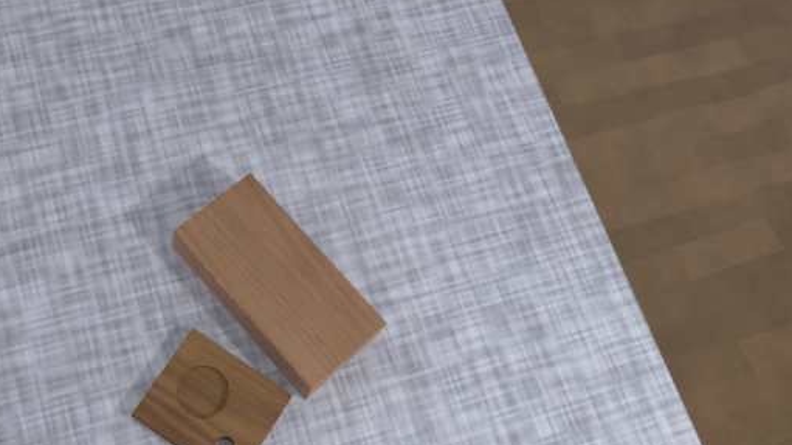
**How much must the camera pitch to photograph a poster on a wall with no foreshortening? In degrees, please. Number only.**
66

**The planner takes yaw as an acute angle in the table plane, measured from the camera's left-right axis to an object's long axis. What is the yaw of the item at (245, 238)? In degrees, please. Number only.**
46

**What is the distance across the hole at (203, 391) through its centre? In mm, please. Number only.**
30

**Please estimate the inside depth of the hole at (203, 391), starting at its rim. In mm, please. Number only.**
4

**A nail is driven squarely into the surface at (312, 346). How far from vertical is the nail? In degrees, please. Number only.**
0

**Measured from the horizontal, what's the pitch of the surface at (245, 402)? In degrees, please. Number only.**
0

